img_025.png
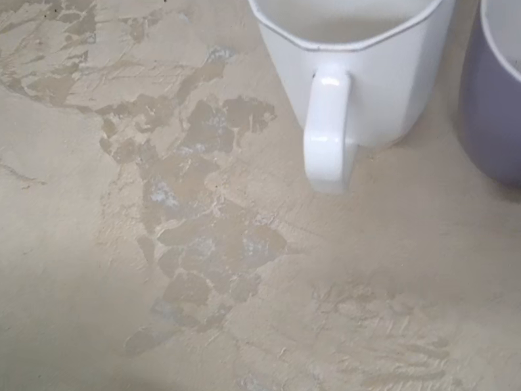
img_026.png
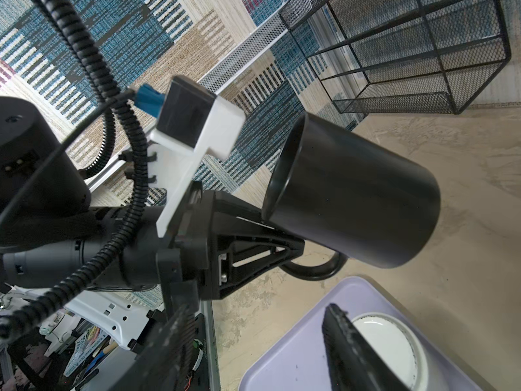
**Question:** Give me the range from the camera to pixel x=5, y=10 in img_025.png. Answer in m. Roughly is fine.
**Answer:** Close to 0.40m.

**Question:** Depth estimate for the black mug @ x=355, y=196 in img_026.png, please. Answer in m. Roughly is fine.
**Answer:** The black mug @ x=355, y=196 in img_026.png sits about 0.13m away.

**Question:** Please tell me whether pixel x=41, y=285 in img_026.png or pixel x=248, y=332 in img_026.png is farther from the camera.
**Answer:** Pixel x=248, y=332 in img_026.png is more distant.

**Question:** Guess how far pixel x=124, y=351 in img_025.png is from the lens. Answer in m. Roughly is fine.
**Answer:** It's about 0.26m away.

